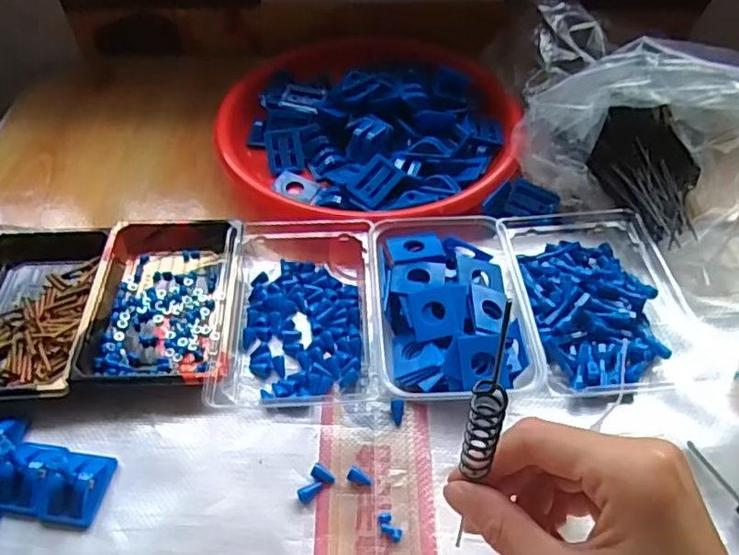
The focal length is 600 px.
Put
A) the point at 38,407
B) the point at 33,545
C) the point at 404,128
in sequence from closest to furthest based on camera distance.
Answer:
the point at 33,545 → the point at 38,407 → the point at 404,128

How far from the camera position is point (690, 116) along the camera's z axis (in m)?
0.566

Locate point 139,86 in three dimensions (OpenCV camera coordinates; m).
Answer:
(-0.268, -0.222, 0.698)

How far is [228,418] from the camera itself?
0.423 metres

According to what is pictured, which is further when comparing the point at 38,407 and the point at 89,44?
the point at 89,44

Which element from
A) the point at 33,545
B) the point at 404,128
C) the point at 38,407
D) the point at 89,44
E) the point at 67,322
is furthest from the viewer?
the point at 89,44

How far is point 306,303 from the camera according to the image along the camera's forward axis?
0.480 m

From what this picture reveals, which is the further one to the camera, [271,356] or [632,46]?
[632,46]

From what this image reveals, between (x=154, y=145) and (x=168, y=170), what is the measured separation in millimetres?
46

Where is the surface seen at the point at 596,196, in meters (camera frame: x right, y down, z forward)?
(0.202, -0.072, 0.532)

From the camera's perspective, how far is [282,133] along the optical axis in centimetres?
59.9

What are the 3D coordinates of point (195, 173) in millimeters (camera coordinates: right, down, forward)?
(-175, -105, 604)

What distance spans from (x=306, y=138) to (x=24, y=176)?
28.6 centimetres

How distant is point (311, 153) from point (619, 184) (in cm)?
29.1

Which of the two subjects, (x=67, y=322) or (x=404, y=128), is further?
(x=404, y=128)

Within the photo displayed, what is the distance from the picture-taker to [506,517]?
0.231 metres

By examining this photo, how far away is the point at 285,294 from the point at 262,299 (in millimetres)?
20

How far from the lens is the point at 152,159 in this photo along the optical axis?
62.0 cm

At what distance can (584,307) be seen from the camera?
1.494 feet

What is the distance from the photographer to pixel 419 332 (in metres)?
0.440

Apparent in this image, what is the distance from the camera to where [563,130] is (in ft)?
1.791

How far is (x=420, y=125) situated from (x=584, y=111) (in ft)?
0.519

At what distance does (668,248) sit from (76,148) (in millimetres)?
583
